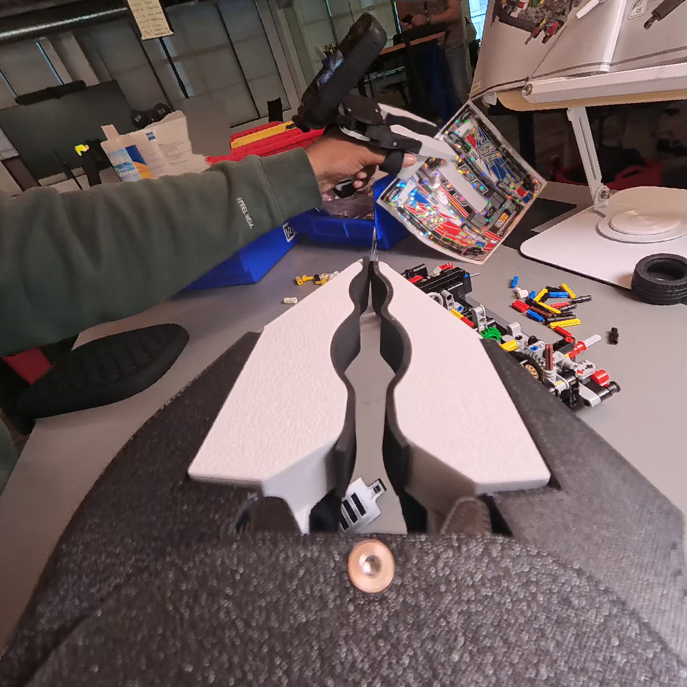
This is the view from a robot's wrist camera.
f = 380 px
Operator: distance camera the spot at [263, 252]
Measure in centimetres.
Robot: 58.9 cm
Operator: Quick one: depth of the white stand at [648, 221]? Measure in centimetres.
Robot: 36.9 cm
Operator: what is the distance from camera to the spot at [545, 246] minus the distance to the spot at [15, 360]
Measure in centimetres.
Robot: -51.5 cm
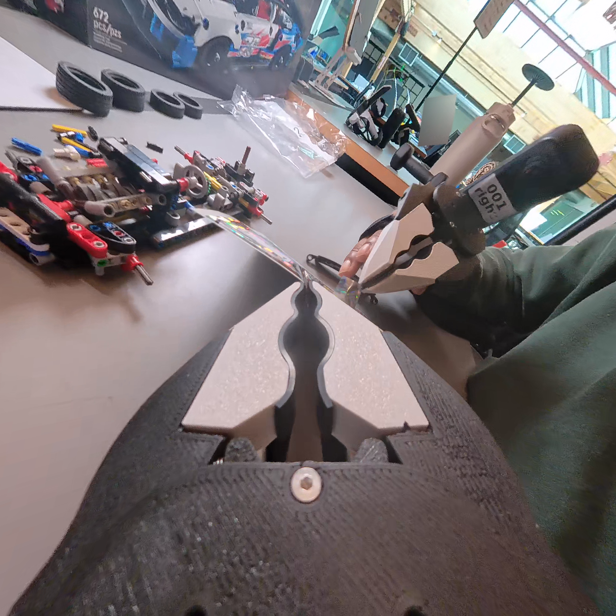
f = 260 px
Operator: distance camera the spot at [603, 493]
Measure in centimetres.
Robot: 17.9 cm
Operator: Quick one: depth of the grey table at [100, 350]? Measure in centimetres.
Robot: 14.3 cm
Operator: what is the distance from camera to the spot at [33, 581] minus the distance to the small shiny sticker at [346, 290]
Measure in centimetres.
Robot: -10.1 cm
